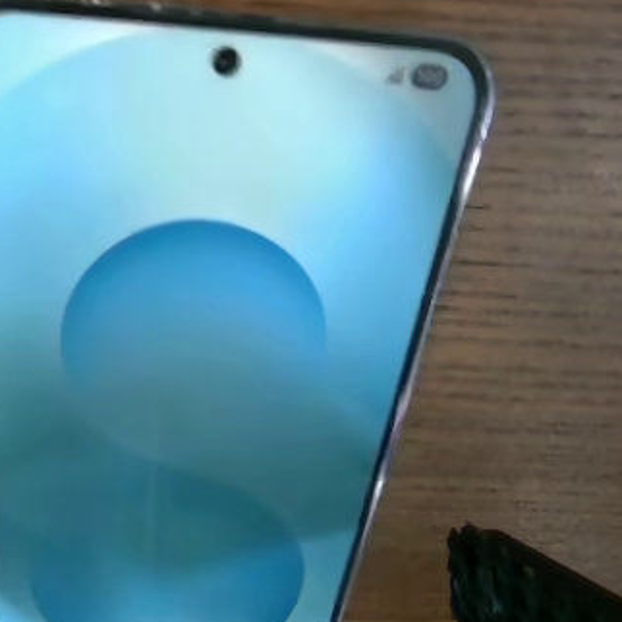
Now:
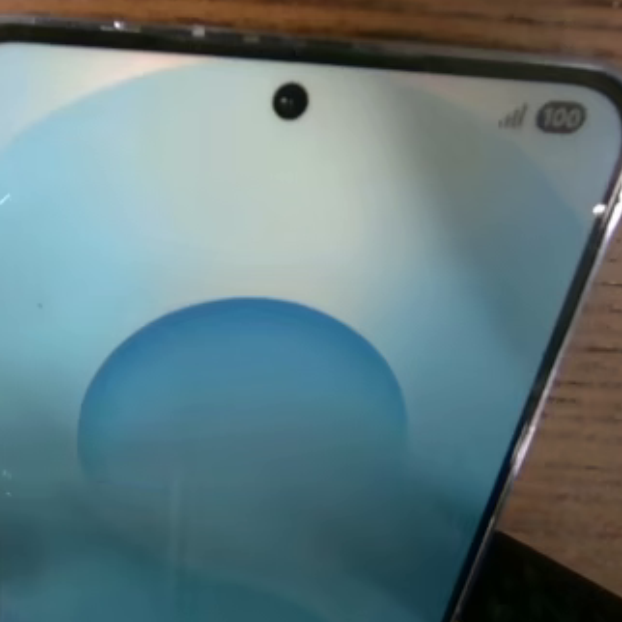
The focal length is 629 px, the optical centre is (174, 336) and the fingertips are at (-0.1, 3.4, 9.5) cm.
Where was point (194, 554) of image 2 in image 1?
[148, 448]
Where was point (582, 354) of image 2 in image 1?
[457, 267]
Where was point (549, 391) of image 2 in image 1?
[435, 300]
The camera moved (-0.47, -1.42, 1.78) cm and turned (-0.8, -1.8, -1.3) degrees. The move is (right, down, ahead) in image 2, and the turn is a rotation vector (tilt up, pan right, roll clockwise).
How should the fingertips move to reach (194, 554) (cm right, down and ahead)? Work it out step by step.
In image 1: (148, 448)
Lens distortion: small
With the camera's turn undone = (148, 448) rotated by (0.8, 1.8, 1.3) degrees = (165, 438)
Disparity in y = 438 − 554 = -116 px
Pixels from centre = 438 − 336 = 102 px
Depth = (focal length × move down − pixels from centre × move ahead) ÷ disparity = (629 × (-1.42) − 102 × 1.78) ÷ (-116) = (-893.18 − 181.56) ÷ (-116) = -1074.74 ÷ (-116) = 9.3 cm
Right of the camera = (x − centre x) × depth ÷ focal length = (194 − 174) × 9.3 ÷ 629 = 0.3 cm
Down from the camera = (y − centre y) × depth ÷ focal length = (554 − 336) × 9.3 ÷ 629 = 3.2 cm
Offset = (right, down, depth) − fingertips = (0.3, 3.2, 9.3) − (-0.1, 3.4, 9.5) = (0.4, -0.2, -0.2) cm
Between the fingers? yes
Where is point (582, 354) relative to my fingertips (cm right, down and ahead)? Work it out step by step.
In image 1: (457, 267)
Lens distortion: small
With the camera's turn undone = (457, 267) rotated by (0.8, 1.8, 1.3) degrees = (483, 264)
Disparity in x = 483 − 582 = -99 px
Pixels from centre = 483 − 174 = 309 px
Depth = (focal length × move right − pixels from centre × move ahead) ÷ disparity = (629 × (-0.47) − 309 × 1.78) ÷ (-99) = (-295.63 − 550.02) ÷ (-99) = -845.65 ÷ (-99) = 8.5 cm
Right of the camera = (x − centre x) × depth ÷ focal length = (582 − 174) × 8.5 ÷ 629 = 5.5 cm
Down from the camera = (y − centre y) × depth ÷ focal length = (354 − 336) × 8.5 ÷ 629 = 0.2 cm
Offset = (right, down, depth) − fingertips = (5.5, 0.2, 8.5) − (-0.1, 3.4, 9.5) = (5.6, -3.2, -1.0) cm
Between the fingers? no
